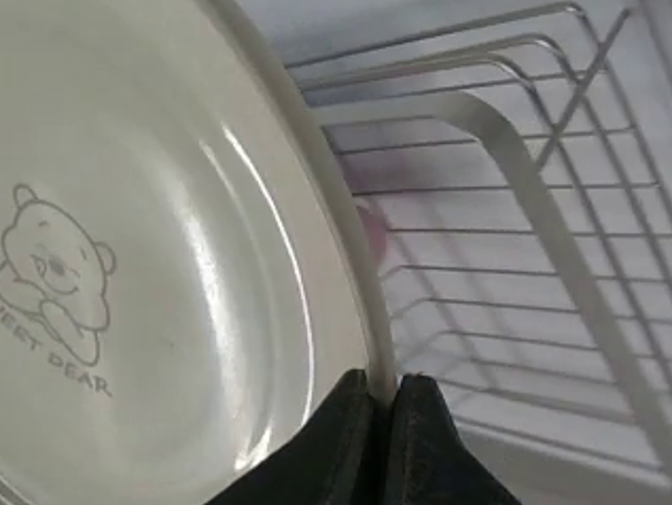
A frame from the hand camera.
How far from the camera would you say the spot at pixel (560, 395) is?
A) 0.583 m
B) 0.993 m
A)
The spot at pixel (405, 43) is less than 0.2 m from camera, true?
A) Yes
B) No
B)
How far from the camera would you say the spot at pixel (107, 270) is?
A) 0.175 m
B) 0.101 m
A)
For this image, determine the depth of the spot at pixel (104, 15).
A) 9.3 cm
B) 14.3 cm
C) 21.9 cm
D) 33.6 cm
B)
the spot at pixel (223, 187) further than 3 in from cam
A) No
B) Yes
B)
